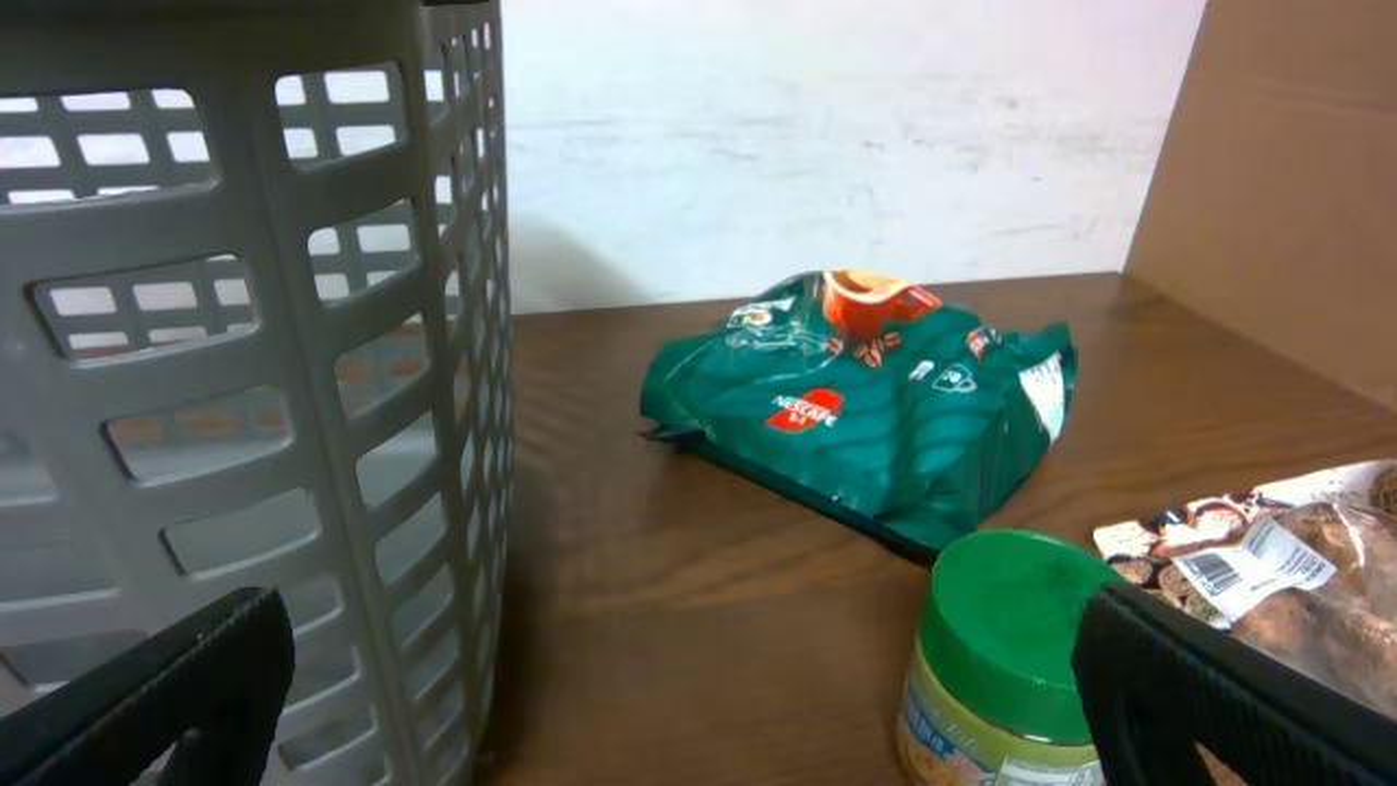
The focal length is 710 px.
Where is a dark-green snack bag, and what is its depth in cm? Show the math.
Location: (852, 394)
Opposite edges: (727, 321), (1036, 463)
Span in the image = sqrt((1036 - 727)^2 + (463 - 321)^2) = 340 px
True span: about 18.8 cm
Depth = focal length * true span / span in the image = 710 * 18.8 / 340 = 39.3 cm
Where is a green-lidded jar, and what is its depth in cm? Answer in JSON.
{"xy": [992, 723], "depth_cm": 20.5}
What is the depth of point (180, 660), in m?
0.07
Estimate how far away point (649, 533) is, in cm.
37.2
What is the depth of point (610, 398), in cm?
49.3
